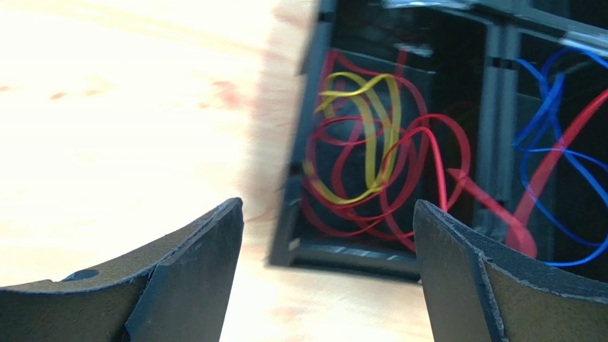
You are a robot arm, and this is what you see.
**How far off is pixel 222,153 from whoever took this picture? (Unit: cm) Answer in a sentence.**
Pixel 222,153 lies at roughly 26.7 centimeters from the camera.

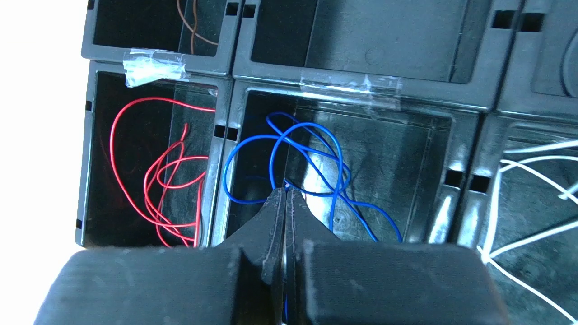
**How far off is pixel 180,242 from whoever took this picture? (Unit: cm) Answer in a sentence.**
Pixel 180,242 lies at roughly 26.8 centimeters from the camera.

